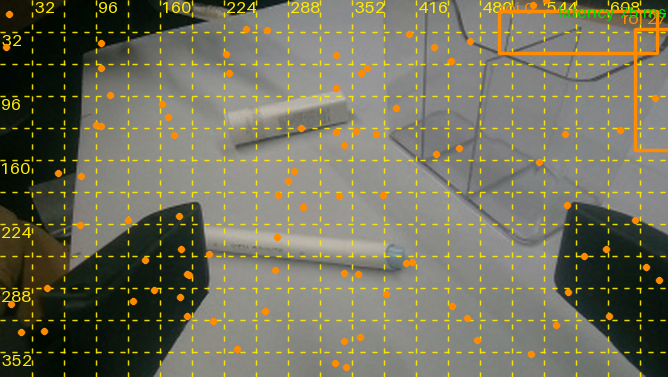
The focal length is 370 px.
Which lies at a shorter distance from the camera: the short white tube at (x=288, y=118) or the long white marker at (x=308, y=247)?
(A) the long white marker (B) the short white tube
(A) the long white marker
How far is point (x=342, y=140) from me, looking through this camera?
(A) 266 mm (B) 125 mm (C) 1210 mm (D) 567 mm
(A) 266 mm
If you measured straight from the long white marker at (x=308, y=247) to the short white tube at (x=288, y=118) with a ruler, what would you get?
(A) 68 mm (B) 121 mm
(B) 121 mm
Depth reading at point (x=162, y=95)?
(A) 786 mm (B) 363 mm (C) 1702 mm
(B) 363 mm
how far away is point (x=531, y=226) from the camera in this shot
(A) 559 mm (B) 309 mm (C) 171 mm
(C) 171 mm
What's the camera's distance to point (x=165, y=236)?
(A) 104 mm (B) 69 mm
(B) 69 mm
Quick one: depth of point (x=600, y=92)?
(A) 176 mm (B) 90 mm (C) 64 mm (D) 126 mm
(D) 126 mm
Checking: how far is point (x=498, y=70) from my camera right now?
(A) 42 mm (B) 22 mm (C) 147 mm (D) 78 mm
(C) 147 mm
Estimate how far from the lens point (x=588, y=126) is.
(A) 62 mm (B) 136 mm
(B) 136 mm
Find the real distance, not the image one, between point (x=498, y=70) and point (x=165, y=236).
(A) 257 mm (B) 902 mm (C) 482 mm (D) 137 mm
(D) 137 mm
